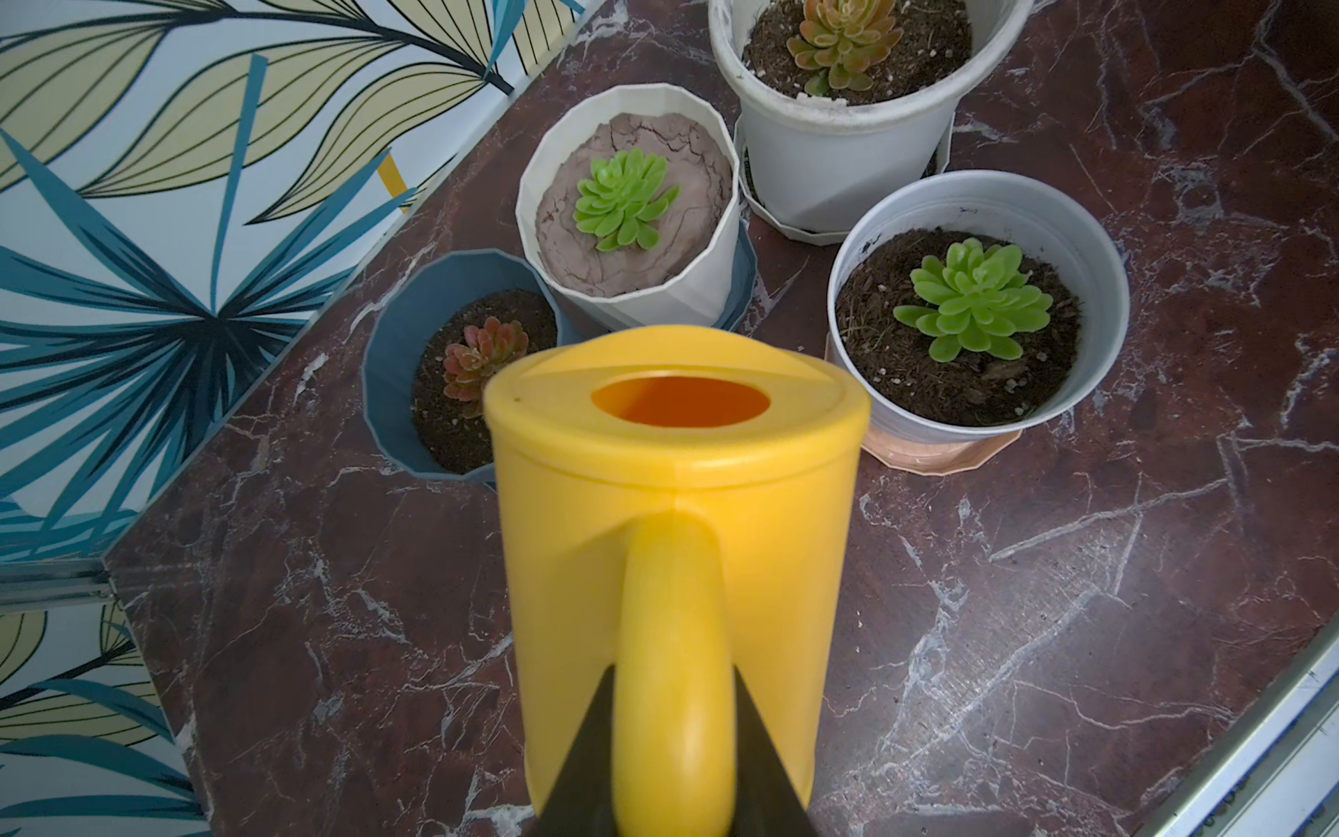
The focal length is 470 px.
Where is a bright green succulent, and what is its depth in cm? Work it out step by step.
Pixel: (616, 213)
Opposite edges: (580, 182), (661, 216)
Size in pixels = sqrt((661 - 580)**2 + (216 - 182)**2) = 88 px
Physical size ~ 5.2 cm
Depth = focal length * physical size / size in pixels = 470 * 5.2 / 88 = 27.8 cm
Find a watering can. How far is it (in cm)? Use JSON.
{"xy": [676, 440], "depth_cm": 8.3}
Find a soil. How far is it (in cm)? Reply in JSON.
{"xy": [983, 390], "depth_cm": 24.5}
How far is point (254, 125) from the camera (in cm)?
37.8
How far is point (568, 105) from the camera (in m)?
0.461
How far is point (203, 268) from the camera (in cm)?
41.3
